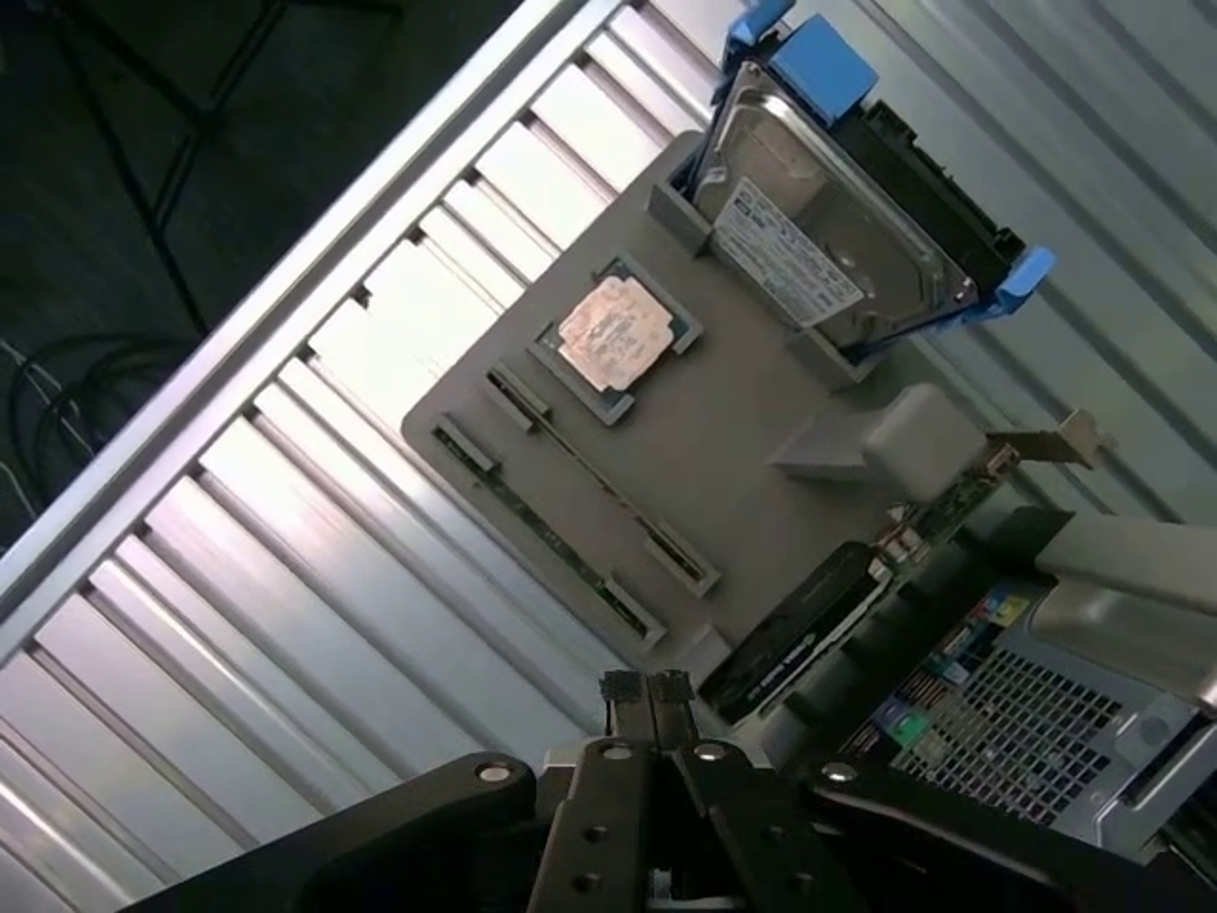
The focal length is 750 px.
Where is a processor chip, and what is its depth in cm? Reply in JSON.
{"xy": [618, 331], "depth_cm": 35.0}
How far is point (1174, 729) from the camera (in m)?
0.22
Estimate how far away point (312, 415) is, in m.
0.37
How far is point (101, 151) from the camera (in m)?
1.20
